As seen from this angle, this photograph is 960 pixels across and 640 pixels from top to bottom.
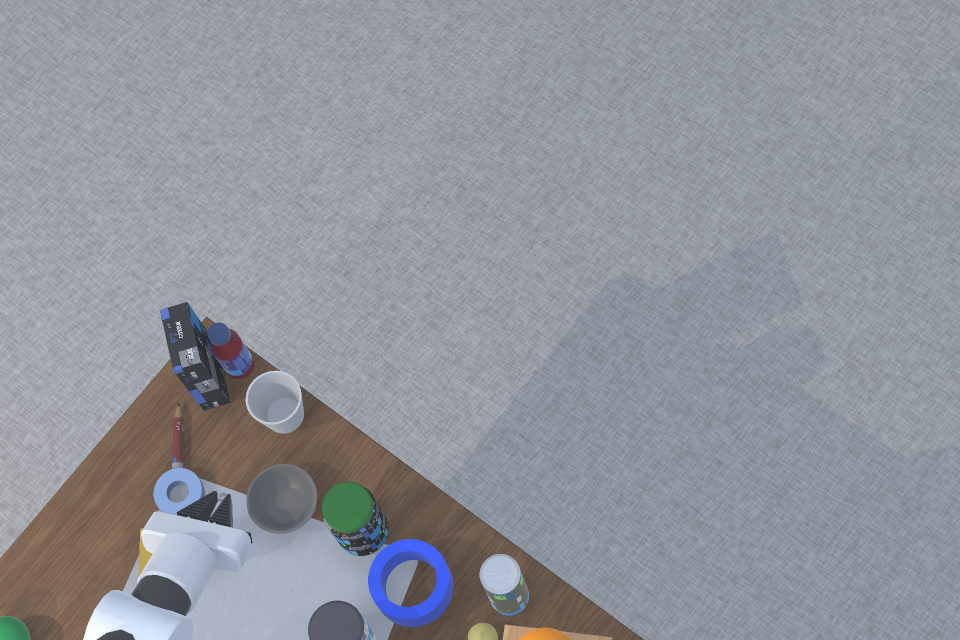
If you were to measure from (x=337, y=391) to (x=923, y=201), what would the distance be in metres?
1.091

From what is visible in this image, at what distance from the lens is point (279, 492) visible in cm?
271.8

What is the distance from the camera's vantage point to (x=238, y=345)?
8.884 ft

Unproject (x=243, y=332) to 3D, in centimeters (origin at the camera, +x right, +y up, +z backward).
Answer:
(-42.6, -2.3, -351.6)

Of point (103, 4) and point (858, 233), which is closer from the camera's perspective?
point (858, 233)

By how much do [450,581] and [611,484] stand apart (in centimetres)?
77.0

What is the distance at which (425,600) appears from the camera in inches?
102.14

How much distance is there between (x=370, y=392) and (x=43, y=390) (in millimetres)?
598

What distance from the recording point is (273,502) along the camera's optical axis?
2.714 m

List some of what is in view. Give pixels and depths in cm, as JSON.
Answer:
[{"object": "can", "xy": [504, 584], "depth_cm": 250.3}, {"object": "cup", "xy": [276, 401], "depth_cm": 276.8}]

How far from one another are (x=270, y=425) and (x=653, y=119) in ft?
3.914

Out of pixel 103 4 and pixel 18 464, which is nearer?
pixel 18 464

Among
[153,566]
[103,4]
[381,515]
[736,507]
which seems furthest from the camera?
[103,4]

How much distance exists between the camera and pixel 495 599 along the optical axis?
253.9 centimetres

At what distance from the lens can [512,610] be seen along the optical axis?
2.594m

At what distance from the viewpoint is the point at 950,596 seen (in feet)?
10.519

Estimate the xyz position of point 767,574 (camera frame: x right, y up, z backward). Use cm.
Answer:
(47.9, -42.4, -325.3)

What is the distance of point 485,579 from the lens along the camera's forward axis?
250.8 centimetres
